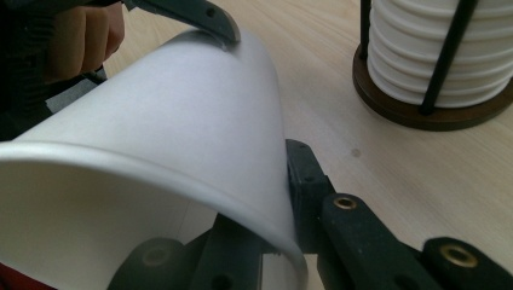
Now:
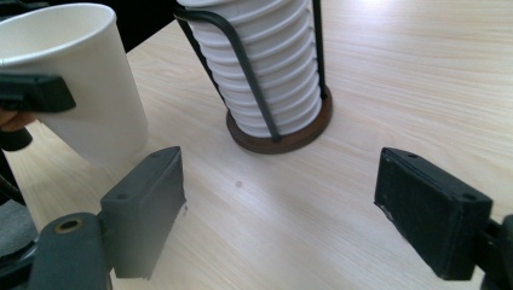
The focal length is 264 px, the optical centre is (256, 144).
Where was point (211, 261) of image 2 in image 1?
hidden
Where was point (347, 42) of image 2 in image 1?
out of view
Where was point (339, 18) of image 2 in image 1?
out of view
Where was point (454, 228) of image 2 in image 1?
on the gripper
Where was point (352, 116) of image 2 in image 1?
out of view
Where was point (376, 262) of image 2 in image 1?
out of view
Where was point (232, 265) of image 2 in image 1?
hidden
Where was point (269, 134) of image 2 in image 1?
[419, 102]
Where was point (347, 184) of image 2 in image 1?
out of view
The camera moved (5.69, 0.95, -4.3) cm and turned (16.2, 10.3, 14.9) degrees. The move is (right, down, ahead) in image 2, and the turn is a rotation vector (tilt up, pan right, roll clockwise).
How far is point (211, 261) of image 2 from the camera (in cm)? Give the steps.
Same point in image 1: hidden, so can't triangulate
Depth ≈ 18.9 cm
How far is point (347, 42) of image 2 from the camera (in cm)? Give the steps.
Same point in image 1: out of view, so can't triangulate
Depth ≈ 31.9 cm
